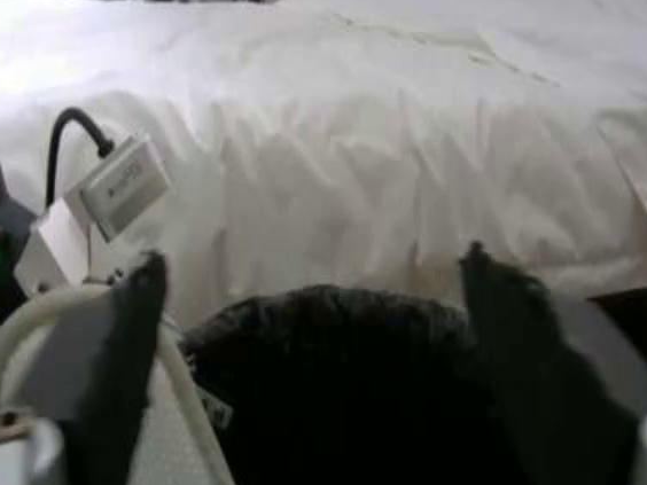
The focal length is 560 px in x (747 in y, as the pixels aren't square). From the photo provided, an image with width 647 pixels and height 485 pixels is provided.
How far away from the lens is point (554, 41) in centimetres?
91.8

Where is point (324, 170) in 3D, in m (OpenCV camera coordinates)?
(0.000, -0.059, 0.624)

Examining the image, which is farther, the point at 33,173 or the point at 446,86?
the point at 446,86

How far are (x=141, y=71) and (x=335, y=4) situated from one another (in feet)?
3.29

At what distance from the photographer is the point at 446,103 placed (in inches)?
27.98

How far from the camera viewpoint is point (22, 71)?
651 mm

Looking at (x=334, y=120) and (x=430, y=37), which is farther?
(x=430, y=37)

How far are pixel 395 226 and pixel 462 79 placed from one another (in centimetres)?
23.5

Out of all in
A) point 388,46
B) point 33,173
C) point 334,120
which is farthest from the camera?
point 388,46

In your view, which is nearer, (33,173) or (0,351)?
(0,351)

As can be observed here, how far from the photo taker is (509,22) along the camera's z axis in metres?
1.00

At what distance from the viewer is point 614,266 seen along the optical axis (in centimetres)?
77.6

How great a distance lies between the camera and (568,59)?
0.87 meters

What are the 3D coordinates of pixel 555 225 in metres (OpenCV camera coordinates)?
(0.299, -0.015, 0.744)

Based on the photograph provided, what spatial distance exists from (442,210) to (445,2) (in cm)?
77.0

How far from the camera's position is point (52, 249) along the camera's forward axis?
9.82 inches

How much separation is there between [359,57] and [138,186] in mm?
665

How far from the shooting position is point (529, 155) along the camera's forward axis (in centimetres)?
73.1

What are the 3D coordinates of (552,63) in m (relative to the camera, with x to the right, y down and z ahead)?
(0.336, -0.196, 0.863)

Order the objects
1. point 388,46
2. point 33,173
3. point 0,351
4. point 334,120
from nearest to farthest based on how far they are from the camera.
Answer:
point 0,351, point 33,173, point 334,120, point 388,46

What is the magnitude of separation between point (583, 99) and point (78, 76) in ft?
2.12

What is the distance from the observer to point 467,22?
3.536 ft

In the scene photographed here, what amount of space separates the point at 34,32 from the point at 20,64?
0.18 metres
